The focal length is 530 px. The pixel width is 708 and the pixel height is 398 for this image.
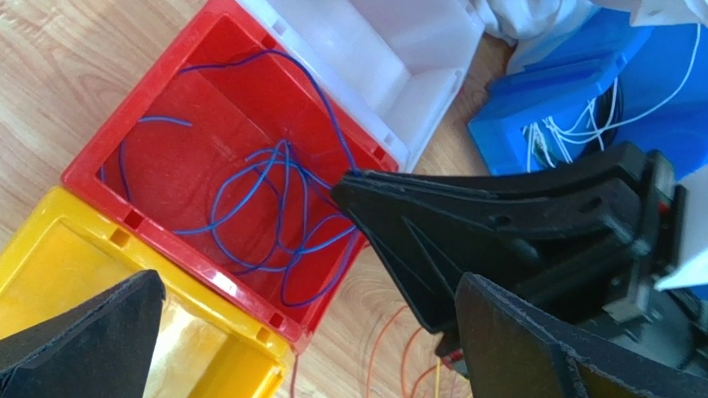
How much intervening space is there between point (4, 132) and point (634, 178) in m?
0.29

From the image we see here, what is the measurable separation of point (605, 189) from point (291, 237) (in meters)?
0.22

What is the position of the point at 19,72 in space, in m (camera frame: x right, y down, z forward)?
(-0.178, -0.068, 0.269)

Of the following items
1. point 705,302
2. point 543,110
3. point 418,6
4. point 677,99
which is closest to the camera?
point 705,302

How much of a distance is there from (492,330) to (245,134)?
25.3 centimetres

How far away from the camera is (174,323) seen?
315 millimetres

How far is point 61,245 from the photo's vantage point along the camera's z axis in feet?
0.91

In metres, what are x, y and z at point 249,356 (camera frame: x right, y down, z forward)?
(-0.065, 0.097, 0.317)

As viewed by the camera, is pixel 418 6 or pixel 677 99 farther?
pixel 677 99

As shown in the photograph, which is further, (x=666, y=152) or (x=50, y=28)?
(x=666, y=152)

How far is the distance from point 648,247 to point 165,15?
0.920 ft

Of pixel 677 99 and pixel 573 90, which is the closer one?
pixel 573 90

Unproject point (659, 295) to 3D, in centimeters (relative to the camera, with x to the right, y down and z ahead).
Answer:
(10.6, 3.4, 19.2)

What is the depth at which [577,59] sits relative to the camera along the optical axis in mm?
414

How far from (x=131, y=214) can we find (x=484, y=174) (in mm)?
326

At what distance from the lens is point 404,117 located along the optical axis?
392 mm

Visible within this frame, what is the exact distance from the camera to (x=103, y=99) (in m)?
0.29

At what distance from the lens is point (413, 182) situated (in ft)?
0.76

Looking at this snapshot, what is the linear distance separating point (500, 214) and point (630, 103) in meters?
0.43

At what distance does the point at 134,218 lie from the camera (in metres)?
0.23

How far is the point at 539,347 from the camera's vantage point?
0.318 ft

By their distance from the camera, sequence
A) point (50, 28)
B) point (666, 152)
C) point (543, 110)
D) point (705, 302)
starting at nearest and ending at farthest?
point (705, 302) < point (50, 28) < point (543, 110) < point (666, 152)

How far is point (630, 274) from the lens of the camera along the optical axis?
168 mm
